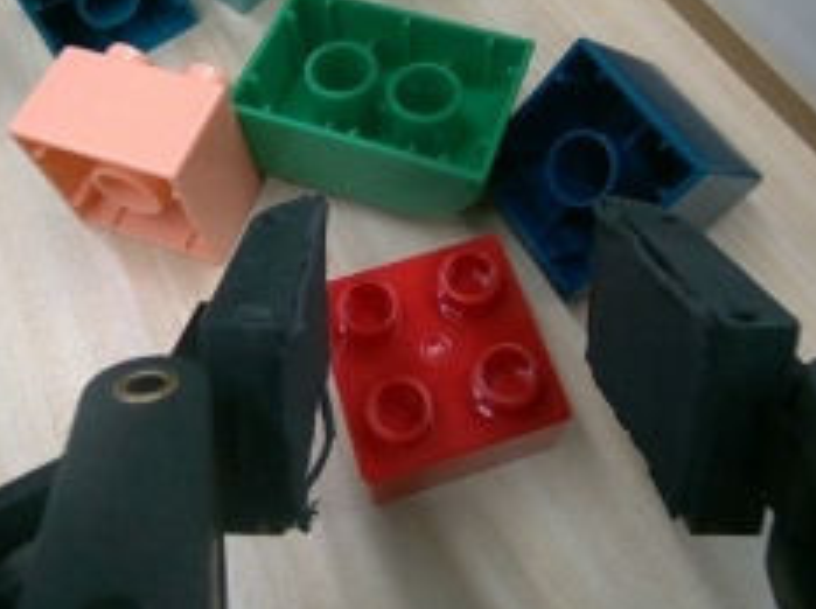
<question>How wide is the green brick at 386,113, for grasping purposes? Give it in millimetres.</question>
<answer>48 millimeters</answer>
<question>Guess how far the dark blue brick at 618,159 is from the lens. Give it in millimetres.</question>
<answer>123 millimeters</answer>
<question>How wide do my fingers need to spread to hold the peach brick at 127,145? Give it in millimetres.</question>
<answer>43 millimeters</answer>
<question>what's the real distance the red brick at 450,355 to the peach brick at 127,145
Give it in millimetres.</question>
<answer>61 millimeters</answer>
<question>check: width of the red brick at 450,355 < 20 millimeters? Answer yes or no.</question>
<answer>no</answer>
